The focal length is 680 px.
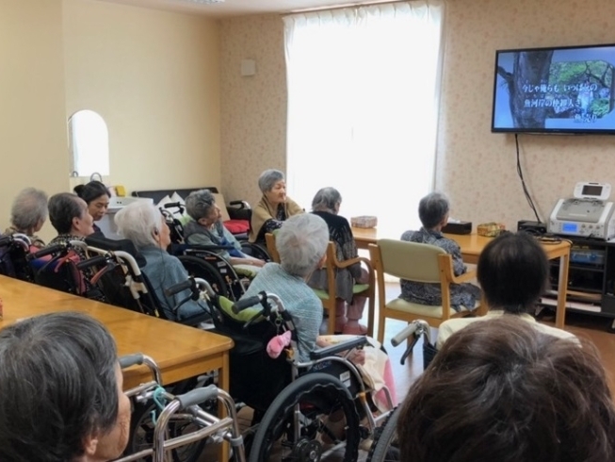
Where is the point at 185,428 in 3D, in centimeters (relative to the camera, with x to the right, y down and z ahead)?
(-52, 84, 286)

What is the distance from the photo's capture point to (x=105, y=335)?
1241mm

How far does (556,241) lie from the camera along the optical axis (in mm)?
4189

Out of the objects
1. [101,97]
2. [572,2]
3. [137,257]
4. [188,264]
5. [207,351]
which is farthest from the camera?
[101,97]

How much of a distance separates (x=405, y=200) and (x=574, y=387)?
532 cm

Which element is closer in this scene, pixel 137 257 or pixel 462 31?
pixel 137 257

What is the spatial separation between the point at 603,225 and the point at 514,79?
1.32 meters

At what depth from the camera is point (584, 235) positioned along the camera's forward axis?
4.69m

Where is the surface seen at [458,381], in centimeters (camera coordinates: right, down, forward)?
(16, 16, 71)

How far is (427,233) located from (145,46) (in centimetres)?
393

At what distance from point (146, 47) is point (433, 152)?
2.94 meters

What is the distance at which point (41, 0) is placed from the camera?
15.7 ft

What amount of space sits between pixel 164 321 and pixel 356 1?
174 inches

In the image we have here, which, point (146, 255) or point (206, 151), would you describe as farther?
point (206, 151)

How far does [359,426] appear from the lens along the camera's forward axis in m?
2.40

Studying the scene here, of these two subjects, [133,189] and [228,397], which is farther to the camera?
[133,189]

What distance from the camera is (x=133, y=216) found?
3.06 metres

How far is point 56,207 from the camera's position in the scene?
11.0ft

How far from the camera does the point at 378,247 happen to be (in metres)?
3.79

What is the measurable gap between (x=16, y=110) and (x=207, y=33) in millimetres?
2839

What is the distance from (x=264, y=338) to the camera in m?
2.29

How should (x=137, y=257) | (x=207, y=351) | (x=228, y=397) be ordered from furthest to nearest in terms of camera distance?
(x=137, y=257) → (x=207, y=351) → (x=228, y=397)

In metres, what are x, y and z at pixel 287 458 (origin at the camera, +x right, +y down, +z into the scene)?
(-0.07, 0.77, 2.29)
